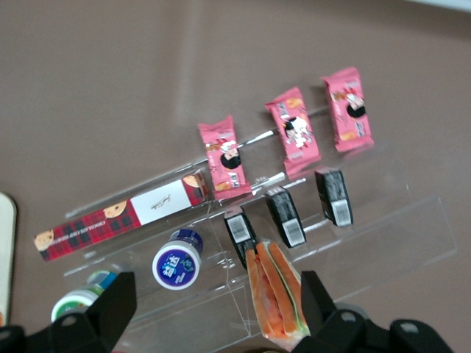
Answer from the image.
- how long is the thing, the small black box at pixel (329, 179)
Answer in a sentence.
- I'd say 7.5 centimeters.
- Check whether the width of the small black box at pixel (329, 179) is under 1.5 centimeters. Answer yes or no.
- no
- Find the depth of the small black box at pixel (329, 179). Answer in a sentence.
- The camera is 35.4 centimeters from the small black box at pixel (329, 179).
